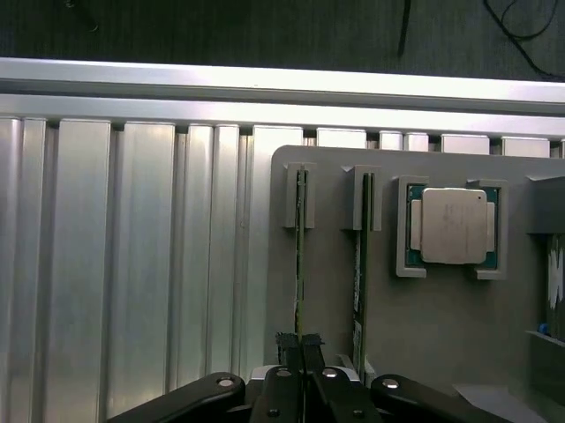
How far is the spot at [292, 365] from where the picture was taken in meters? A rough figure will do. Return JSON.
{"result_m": 0.12}
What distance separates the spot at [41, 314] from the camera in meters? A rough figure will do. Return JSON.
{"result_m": 0.21}
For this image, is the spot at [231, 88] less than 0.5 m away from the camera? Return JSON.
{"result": true}
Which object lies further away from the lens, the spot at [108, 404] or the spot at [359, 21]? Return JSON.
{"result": "spot at [359, 21]"}
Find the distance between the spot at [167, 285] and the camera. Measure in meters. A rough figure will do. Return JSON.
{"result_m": 0.21}
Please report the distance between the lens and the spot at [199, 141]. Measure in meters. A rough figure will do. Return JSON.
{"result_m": 0.22}
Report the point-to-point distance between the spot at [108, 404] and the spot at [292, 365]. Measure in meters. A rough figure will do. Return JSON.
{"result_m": 0.16}
